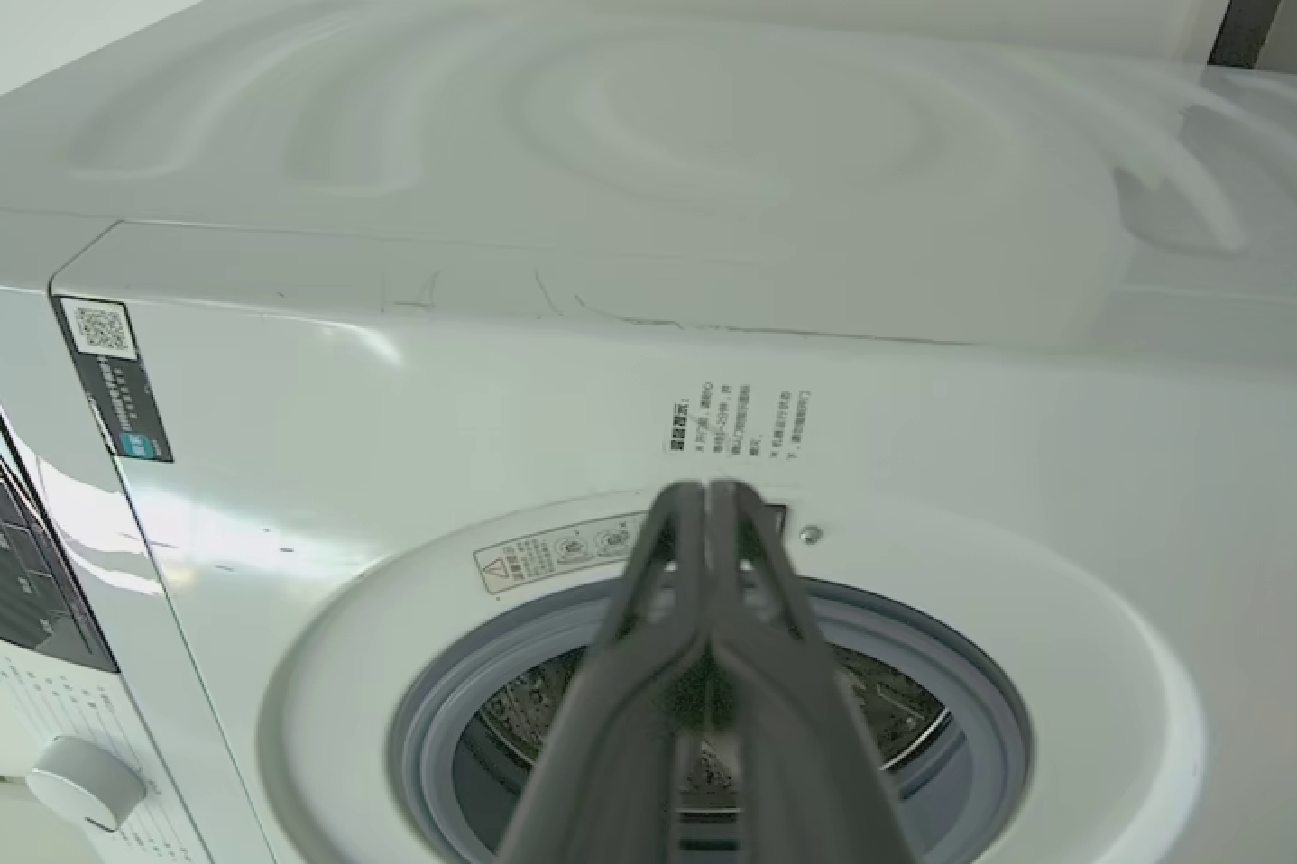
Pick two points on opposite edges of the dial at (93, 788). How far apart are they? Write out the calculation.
Real size ≈ 5.4 cm
Endpoints: (38, 757), (134, 811)
Size in pixels = √((134 - 38)² + (811 - 757)²) = 110 px
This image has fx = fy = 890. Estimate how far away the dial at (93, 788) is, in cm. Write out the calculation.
Depth = focal length × real size / size in pixels = 890 × 5.4 / 110 = 43.7 cm
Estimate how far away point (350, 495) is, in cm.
33.3
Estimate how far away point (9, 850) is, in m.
1.288
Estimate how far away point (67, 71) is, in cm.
44.1
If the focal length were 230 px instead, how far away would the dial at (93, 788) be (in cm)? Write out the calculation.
Depth = focal length × real size / size in pixels = 230 × 5.4 / 110 = 11.3 cm
